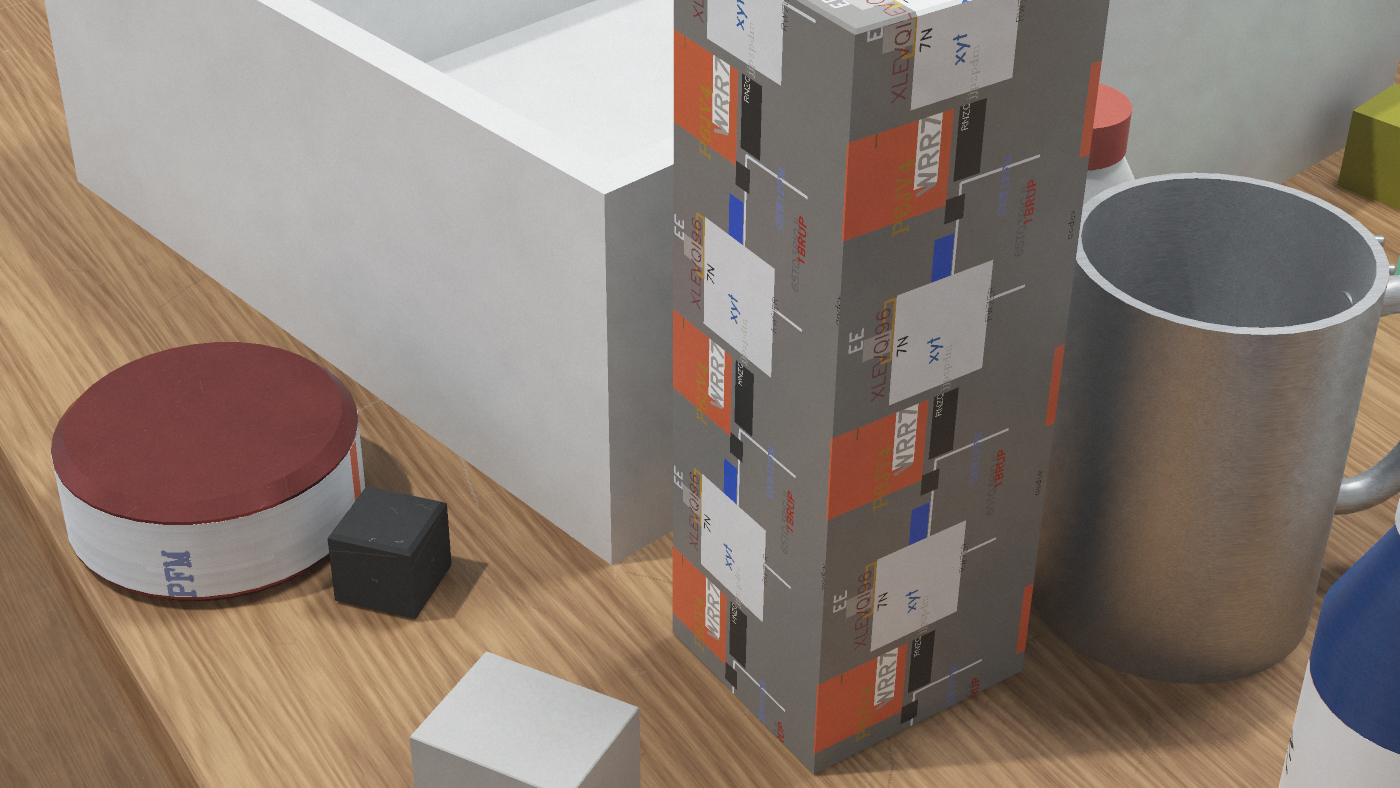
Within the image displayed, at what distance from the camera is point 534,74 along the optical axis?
2.748ft

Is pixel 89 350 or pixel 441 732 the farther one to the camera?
pixel 89 350

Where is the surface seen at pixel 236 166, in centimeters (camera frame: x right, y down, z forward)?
(-14.8, -7.3, 66.7)

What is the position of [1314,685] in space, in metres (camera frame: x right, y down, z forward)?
(0.129, 0.061, 0.437)

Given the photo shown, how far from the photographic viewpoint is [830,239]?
438 mm

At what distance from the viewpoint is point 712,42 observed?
0.452 m

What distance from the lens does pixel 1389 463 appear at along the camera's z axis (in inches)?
22.52

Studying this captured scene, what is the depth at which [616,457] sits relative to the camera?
22.45 inches

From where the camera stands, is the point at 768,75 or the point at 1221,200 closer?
the point at 768,75

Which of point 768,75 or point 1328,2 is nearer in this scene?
point 768,75

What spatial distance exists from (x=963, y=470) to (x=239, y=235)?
0.965ft

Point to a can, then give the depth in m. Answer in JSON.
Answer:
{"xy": [208, 470], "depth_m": 0.567}

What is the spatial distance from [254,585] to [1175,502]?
248mm

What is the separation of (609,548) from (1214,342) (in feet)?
0.603

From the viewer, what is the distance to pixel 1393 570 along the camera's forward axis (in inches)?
16.38

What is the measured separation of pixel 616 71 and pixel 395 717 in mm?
372

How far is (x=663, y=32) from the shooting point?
87.1cm

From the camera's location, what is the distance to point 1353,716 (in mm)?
425
